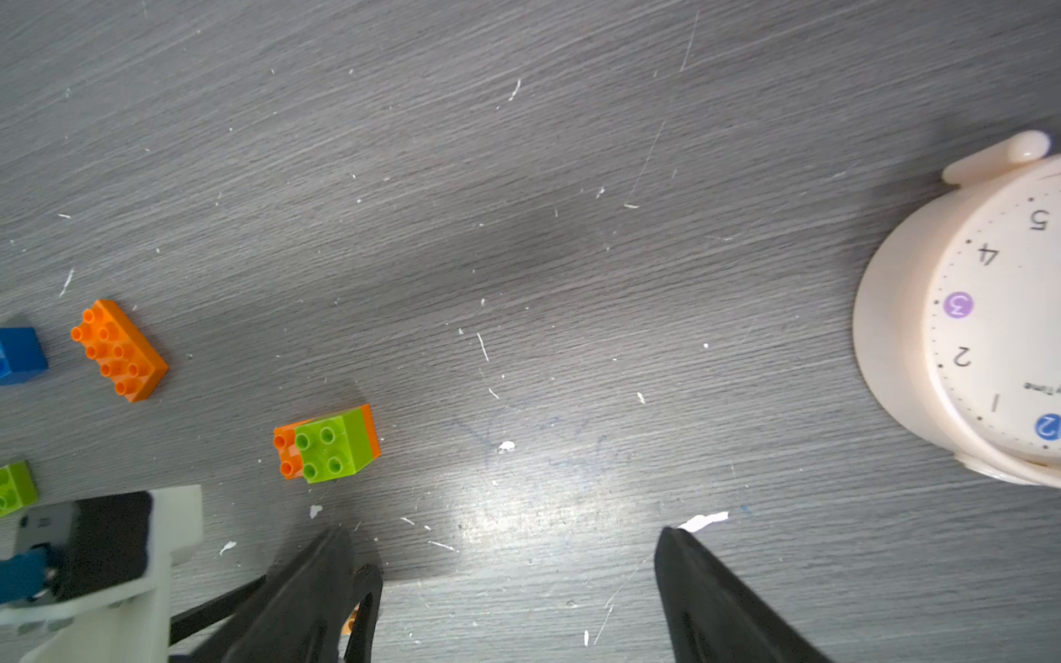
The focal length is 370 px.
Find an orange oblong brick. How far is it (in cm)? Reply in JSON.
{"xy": [112, 339], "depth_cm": 25.3}
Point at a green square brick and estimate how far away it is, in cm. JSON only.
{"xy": [333, 445], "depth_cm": 20.7}
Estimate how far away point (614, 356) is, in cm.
20.4
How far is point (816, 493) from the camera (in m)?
0.190
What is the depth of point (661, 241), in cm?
19.6
